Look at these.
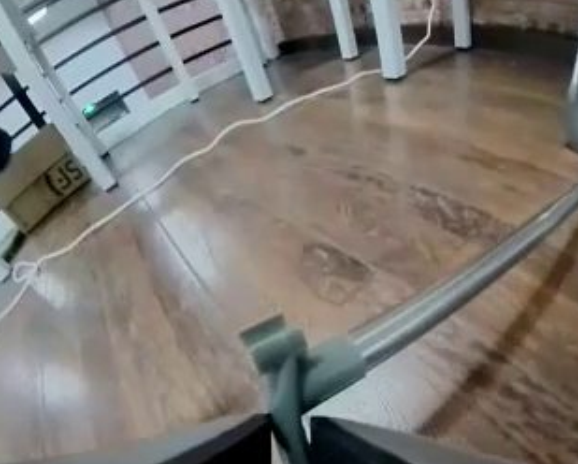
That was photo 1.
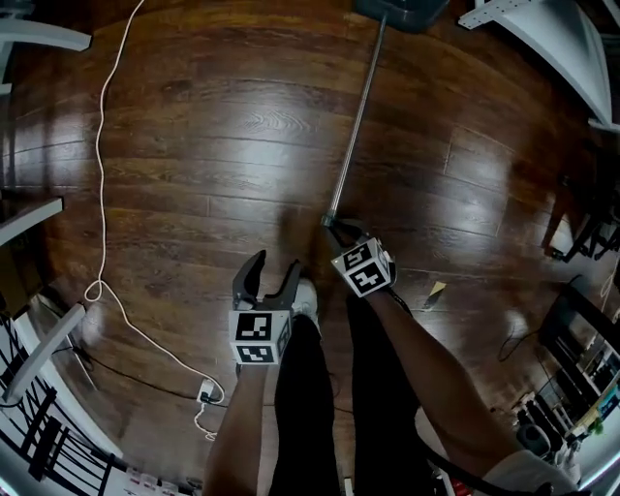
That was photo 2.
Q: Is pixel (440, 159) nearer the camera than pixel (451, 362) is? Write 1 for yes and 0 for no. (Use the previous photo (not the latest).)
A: 0
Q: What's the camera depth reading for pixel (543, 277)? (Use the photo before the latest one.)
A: About 9.6 inches.
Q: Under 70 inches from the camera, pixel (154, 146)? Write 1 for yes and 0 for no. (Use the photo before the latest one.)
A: 1
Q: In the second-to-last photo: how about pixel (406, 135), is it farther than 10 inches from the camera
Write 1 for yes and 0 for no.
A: 1
